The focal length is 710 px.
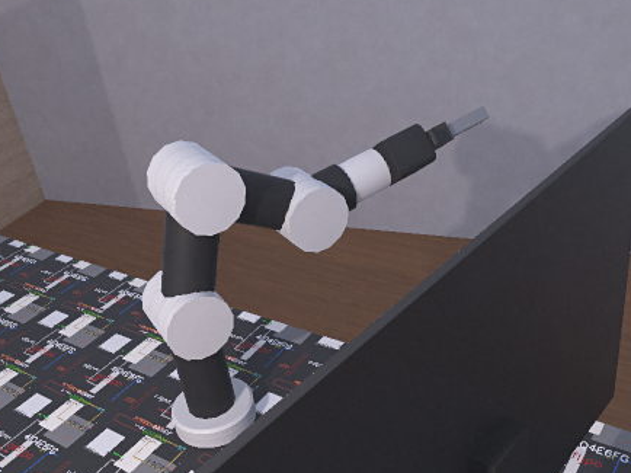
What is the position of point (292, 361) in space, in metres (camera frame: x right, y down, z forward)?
(-0.037, 0.202, 1.142)

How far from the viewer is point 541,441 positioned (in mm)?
698

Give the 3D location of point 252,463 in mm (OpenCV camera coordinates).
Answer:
(-33, 118, 364)

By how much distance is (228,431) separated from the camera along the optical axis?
3.238 feet

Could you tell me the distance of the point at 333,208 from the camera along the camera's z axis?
96.3 centimetres

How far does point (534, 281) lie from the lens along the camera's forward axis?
1.913 ft

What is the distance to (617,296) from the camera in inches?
29.99

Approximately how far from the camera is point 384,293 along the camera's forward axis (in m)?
2.92

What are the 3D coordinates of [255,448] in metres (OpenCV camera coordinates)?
(-0.031, 0.110, 0.363)

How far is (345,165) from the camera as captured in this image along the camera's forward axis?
1.00 metres

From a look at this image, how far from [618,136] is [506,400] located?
0.838 ft

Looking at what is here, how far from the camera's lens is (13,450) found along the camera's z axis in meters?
1.04

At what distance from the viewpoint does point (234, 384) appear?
1.06 metres
